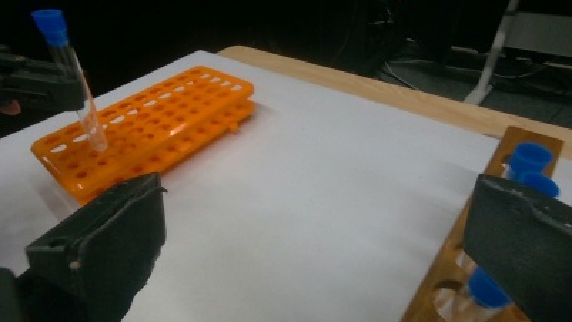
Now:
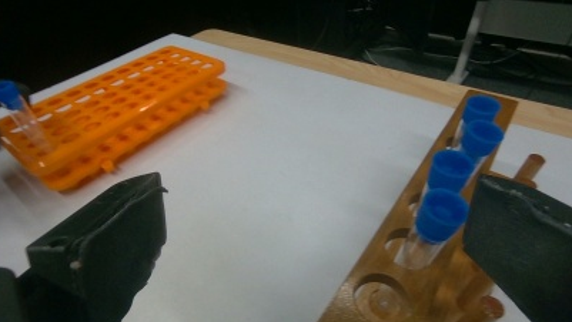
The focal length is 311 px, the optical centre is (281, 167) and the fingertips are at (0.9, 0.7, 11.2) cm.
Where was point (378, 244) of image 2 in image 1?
[425, 296]
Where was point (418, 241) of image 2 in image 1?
[471, 300]
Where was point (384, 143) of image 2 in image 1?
[415, 171]
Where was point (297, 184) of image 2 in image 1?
[327, 212]
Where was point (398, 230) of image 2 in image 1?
[446, 281]
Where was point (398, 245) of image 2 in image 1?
[447, 297]
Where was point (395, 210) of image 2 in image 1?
[441, 258]
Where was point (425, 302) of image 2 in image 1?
out of view
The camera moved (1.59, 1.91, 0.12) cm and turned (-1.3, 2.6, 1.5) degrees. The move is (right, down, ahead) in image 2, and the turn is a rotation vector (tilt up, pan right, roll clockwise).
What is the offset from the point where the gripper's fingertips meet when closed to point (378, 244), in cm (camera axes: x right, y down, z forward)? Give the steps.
Match in image 1: (425, 296)
Lens distortion: small
With the camera's turn undone = (425, 296) rotated by (1.3, -2.6, -1.5) degrees = (410, 282)
Shift in y = 282 - 244 = 38 px
Pixels from centre = 282 - 167 = 115 px
Depth = (focal length * move down - pixels from centre * move ahead) / shift = (311 * 1.91 - 115 * 0.12) / 38 = (594.01 - 13.8) / 38 = 580.21 / 38 = 15.3 cm
Right of the camera = (x - centre x) * depth / focal length = (378 - 281) * 15.3 / 311 = 4.8 cm
Down from the camera = (y - centre y) * depth / focal length = (244 - 167) * 15.3 / 311 = 3.8 cm
Offset = (right, down, depth) - fingertips = (4.8, 3.8, 15.3) - (0.9, 0.7, 11.2) = (3.9, 3.1, 4.1) cm
Would closing now pinch that exact spot? no
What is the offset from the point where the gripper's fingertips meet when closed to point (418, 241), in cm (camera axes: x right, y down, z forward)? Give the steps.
Match in image 1: (471, 300)
Lens distortion: small
With the camera's turn undone = (471, 300) rotated by (1.3, -2.6, -1.5) degrees = (454, 284)
Shift in y = 284 - 241 = 43 px
Pixels from centre = 284 - 167 = 117 px
Depth = (focal length * move down - pixels from centre * move ahead) / shift = (311 * 1.91 - 117 * 0.12) / 43 = (594.01 - 14.04) / 43 = 579.97 / 43 = 13.5 cm
Right of the camera = (x - centre x) * depth / focal length = (418 - 281) * 13.5 / 311 = 5.9 cm
Down from the camera = (y - centre y) * depth / focal length = (241 - 167) * 13.5 / 311 = 3.2 cm
Offset = (right, down, depth) - fingertips = (5.9, 3.2, 13.5) - (0.9, 0.7, 11.2) = (5.0, 2.5, 2.3) cm
Would closing now pinch that exact spot? no
